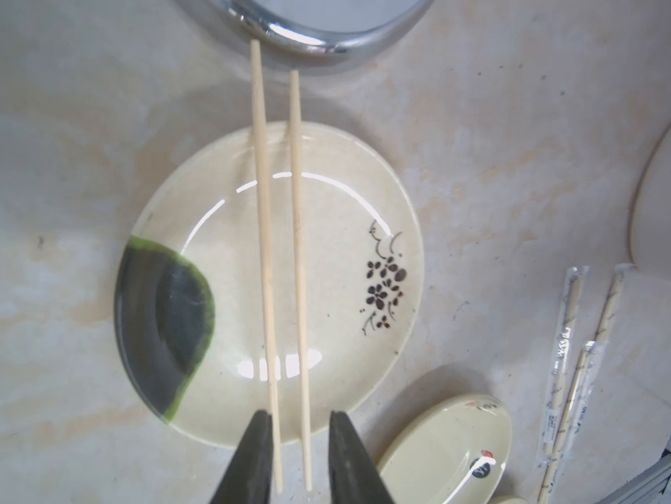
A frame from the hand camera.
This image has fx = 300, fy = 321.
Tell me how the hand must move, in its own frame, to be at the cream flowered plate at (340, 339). 2.8 cm right, 3.3 cm down, 7.2 cm forward
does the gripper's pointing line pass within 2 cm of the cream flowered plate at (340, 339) no
